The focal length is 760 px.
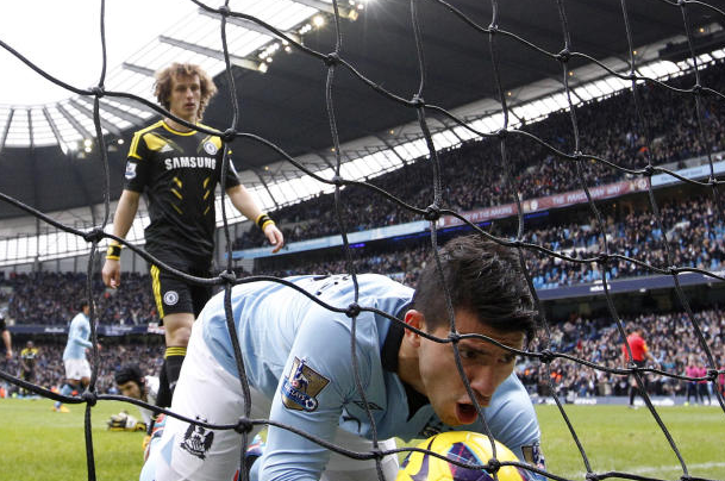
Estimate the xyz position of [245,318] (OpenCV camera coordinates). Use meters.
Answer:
(-0.37, 0.25, 2.49)

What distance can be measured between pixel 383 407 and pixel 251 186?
3343cm

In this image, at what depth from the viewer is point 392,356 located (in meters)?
1.95

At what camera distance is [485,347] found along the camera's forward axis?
1715 millimetres

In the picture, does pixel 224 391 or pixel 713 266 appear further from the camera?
pixel 713 266

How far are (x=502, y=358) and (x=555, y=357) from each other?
22 cm

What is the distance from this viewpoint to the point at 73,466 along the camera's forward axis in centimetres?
446

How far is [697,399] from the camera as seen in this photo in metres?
18.8

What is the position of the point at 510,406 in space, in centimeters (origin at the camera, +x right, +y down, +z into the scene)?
(41, 46, 205)

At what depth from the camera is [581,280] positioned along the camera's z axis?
82.0 feet

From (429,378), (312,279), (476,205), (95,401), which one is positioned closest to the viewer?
(95,401)

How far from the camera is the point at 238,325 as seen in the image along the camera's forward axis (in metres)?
2.50

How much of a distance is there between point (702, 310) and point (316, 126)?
15.3m

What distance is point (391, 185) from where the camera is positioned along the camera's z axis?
2909 centimetres

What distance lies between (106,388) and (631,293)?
16858 mm

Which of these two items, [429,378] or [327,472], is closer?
[429,378]

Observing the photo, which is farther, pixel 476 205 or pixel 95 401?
pixel 476 205

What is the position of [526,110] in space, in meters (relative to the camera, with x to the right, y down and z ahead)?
(6.32, -5.01, 28.92)

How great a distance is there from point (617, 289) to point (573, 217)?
359 cm

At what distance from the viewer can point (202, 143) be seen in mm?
4135

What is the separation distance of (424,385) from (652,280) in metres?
22.2

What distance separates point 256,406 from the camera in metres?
2.50

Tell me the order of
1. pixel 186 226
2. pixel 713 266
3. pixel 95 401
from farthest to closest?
1. pixel 713 266
2. pixel 186 226
3. pixel 95 401
